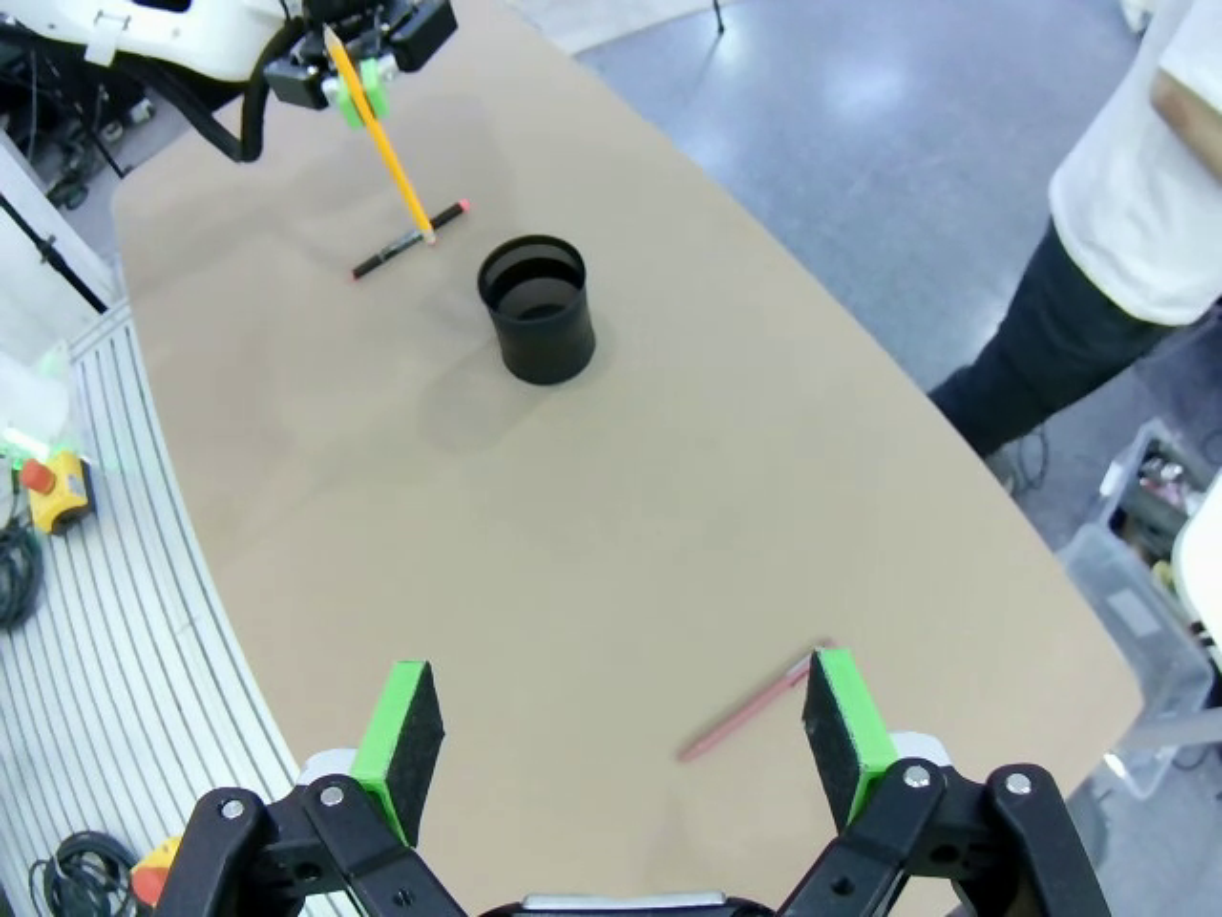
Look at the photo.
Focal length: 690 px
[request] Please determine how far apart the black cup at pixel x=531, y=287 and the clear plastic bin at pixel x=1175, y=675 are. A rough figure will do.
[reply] Around 173 centimeters.
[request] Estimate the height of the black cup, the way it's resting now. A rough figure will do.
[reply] Around 9 centimeters.
